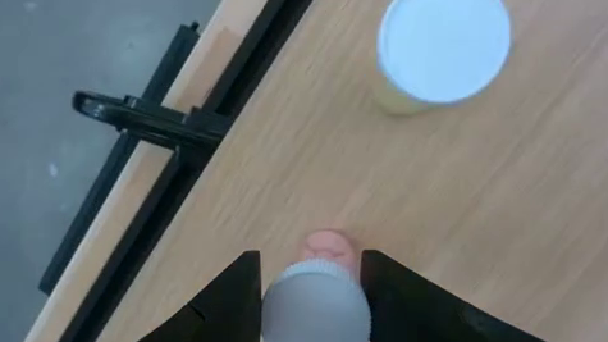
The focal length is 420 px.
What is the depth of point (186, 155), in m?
0.178
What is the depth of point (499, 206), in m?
0.144
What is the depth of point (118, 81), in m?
1.085
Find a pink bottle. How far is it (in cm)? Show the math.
Pixel: (316, 310)
Opposite edges: (280, 272), (368, 341)
Size in the image = sqrt((368 - 280)^2 + (341 - 272)^2) = 112 px
Physical size: about 2.5 cm
Distance from the camera = focal length * physical size / size in the image = 420 * 2.5 / 112 = 9.4 cm
